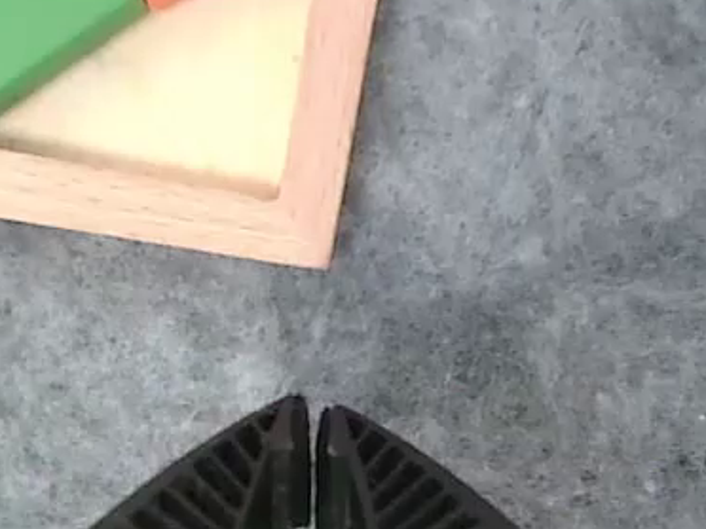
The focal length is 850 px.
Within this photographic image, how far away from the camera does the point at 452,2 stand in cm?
14.3

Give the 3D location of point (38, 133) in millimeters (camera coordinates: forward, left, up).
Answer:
(138, 49, 21)

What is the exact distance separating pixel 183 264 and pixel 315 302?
0.075 ft

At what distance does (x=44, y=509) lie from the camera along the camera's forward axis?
14.4cm

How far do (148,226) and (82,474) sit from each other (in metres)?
0.045

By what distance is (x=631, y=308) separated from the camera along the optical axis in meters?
0.149

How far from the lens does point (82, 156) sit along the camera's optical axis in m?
0.138

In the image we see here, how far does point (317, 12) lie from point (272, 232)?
0.114 feet

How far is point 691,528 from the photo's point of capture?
15.3 centimetres

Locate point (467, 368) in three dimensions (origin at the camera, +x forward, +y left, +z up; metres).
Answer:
(0.148, -0.020, -0.018)

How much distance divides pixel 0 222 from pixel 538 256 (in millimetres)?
89

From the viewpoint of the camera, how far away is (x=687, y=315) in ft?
0.494

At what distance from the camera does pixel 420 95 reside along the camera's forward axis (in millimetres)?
144

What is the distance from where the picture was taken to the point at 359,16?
135mm

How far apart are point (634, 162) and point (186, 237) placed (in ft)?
0.253

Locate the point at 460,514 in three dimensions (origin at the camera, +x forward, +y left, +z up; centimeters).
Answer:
(10.3, -1.3, -3.0)

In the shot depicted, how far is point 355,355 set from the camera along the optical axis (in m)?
0.146

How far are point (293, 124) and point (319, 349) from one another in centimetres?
3.8
